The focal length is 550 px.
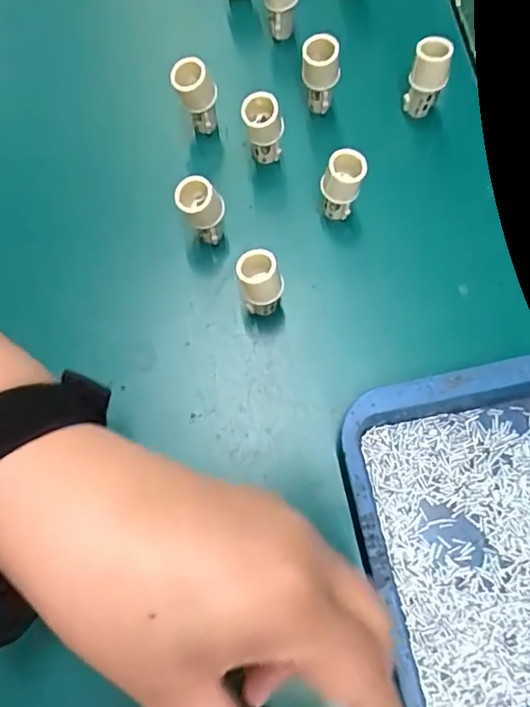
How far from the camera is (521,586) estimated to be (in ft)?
0.814

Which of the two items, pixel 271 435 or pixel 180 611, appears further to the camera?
pixel 271 435

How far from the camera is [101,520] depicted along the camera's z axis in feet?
0.558

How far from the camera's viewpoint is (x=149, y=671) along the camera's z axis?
0.546 ft

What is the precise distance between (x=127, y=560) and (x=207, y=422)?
116mm

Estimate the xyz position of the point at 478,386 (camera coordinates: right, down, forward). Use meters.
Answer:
(0.099, 0.015, 0.255)

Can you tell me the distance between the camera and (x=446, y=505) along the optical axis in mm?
259

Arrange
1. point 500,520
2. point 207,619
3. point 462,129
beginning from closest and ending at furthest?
1. point 207,619
2. point 500,520
3. point 462,129

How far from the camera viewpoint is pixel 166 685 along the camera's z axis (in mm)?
169

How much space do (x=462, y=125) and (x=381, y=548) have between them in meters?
0.250

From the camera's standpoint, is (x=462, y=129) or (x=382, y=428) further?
(x=462, y=129)

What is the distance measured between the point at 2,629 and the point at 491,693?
19.9 centimetres

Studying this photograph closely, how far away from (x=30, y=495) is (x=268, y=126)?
207mm

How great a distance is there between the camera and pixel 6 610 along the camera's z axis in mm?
204

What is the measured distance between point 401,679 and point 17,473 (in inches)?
6.63

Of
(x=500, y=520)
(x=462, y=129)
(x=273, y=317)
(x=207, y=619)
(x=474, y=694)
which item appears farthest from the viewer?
(x=462, y=129)

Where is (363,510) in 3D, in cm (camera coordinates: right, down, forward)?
(4.3, 6.9, 24.1)

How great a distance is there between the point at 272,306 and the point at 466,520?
0.457 ft

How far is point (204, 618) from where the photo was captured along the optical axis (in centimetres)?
16.0

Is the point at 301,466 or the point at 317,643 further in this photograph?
the point at 301,466

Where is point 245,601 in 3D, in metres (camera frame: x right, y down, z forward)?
(-0.006, 0.072, 0.160)

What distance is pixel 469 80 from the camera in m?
0.327

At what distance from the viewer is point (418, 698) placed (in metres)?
0.224
